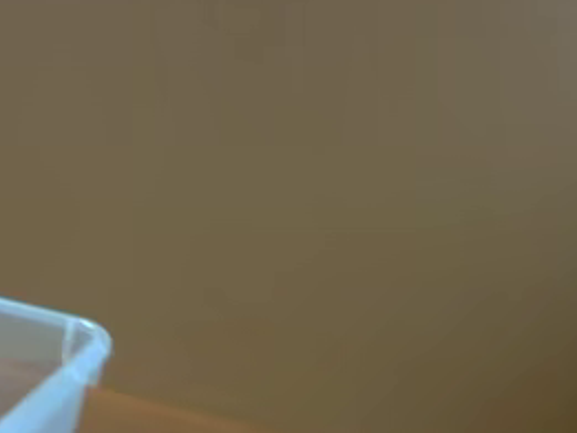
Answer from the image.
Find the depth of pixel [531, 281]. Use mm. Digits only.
596
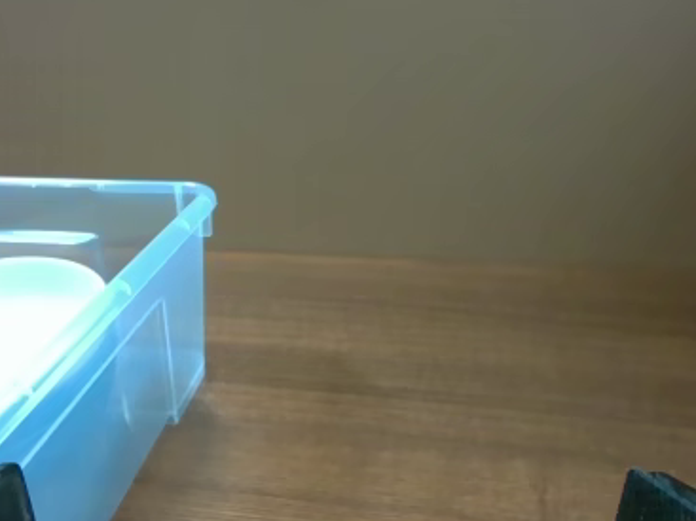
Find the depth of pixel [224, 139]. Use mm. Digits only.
606
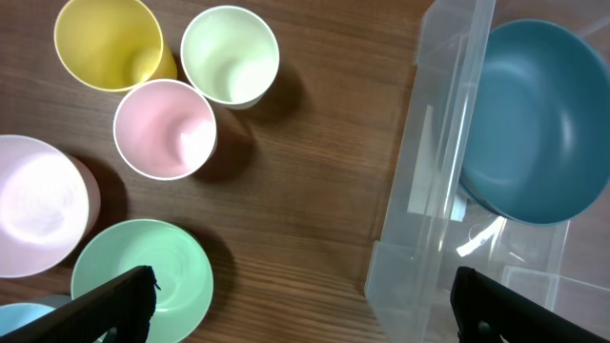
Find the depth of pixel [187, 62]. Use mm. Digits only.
244
